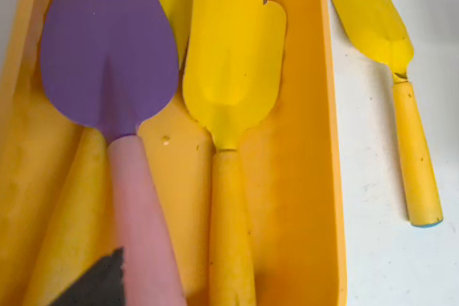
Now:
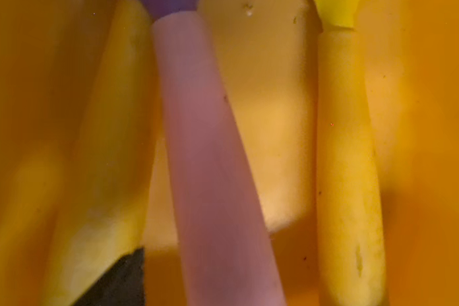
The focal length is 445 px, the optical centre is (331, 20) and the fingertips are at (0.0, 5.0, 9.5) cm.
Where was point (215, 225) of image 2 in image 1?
[146, 258]
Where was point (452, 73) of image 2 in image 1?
[298, 175]
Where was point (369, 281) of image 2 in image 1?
out of view
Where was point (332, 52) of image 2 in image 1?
[221, 165]
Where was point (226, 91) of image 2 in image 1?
[154, 183]
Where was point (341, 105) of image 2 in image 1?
[226, 199]
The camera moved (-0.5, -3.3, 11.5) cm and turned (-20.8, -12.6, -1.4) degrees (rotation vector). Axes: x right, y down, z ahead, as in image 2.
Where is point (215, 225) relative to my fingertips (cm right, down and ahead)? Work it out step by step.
In image 1: (146, 258)
Lens distortion: small
With the camera's turn undone = (146, 258) rotated by (20.8, 12.6, 1.4) degrees = (264, 67)
Shift in y = 67 - 225 = -158 px
Pixels from centre = 67 - 20 = 47 px
Depth = (focal length * move down - pixels from centre * move ahead) / shift = (445 * (-3.3) - 47 * 11.5) / (-158) = (-1468.5 - 540.5) / (-158) = -2009 / (-158) = 12.7 cm
Right of the camera ≈ -3.3 cm
Down from the camera ≈ 5.5 cm
From the fingertips = (right, down, depth) - fingertips = (-3.3, 5.5, 12.7) - (0.0, 5.0, 9.5) = (-3.3, 0.5, 3.2) cm
Between the fingers? no
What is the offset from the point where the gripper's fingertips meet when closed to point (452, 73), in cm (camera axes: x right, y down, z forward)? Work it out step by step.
In image 1: (298, 175)
Lens distortion: small, but non-square pixels can throw off triangulation
Depth by eye ≈ 17.1 cm
Right of the camera = (x - centre x) * depth / focal length = (452 - 331) * 17.1 / 445 = 4.6 cm
Down from the camera = (y - centre y) * depth / focal length = (73 - 20) * 17.1 / 445 = 2.0 cm
From the fingertips = (right, down, depth) - fingertips = (4.6, 2.0, 17.1) - (0.0, 5.0, 9.5) = (4.6, -3.0, 7.6) cm
Between the fingers? no
